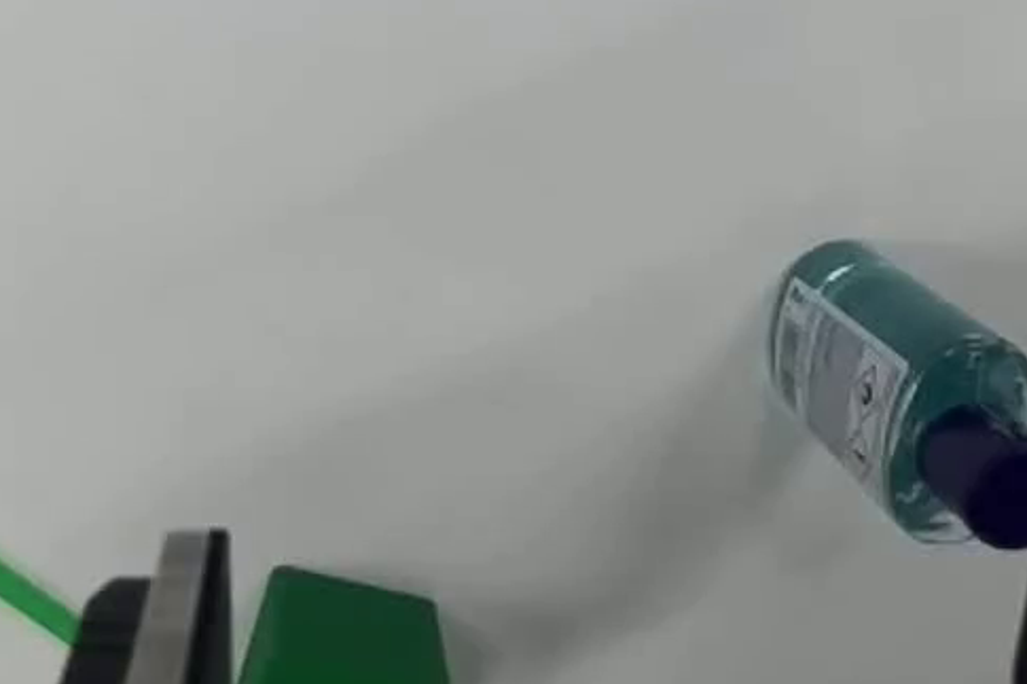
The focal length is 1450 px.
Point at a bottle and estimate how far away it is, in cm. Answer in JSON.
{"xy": [905, 382], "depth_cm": 31.5}
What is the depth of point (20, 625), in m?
0.423
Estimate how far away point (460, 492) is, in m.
0.413
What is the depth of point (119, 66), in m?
0.365
